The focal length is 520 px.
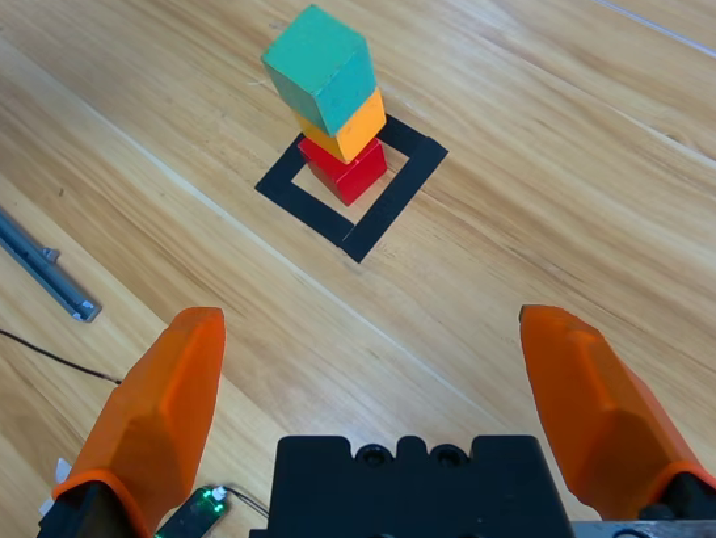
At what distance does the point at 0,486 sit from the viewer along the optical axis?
0.359 m

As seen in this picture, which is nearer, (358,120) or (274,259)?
(358,120)

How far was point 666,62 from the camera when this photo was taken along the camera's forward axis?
1.171ft

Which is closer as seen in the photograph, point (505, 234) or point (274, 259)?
point (505, 234)

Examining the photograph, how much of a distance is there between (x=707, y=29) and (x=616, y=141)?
0.101m

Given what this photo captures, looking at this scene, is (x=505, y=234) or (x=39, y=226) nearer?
(x=505, y=234)

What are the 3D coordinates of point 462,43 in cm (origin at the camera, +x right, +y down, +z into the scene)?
(7.7, -16.7, 38.9)

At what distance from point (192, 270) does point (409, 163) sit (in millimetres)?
177

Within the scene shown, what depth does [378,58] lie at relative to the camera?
0.399 meters

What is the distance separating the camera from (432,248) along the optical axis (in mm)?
351

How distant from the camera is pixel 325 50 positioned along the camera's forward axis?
266mm

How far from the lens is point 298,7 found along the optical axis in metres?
0.425

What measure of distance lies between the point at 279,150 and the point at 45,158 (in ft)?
0.680

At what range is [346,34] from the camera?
0.871ft

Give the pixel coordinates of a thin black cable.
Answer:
(25,344)

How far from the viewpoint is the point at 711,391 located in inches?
11.76

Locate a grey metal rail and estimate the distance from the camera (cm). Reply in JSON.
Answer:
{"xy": [12, 239], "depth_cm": 39.8}

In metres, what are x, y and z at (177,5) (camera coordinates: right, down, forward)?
(-0.155, -0.225, 0.448)

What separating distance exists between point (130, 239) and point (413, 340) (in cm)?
23.1
